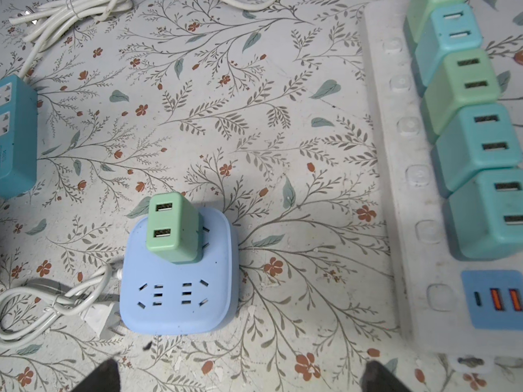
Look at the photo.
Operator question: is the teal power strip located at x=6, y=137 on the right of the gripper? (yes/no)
no
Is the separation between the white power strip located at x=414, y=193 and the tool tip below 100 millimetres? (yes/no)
no
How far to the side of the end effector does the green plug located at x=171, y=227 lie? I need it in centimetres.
left 5 centimetres
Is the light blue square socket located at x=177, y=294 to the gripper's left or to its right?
left
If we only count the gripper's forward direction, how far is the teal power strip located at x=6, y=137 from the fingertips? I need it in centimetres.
28 centimetres
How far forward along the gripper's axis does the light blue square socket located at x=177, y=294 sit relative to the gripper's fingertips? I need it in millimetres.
109 millimetres
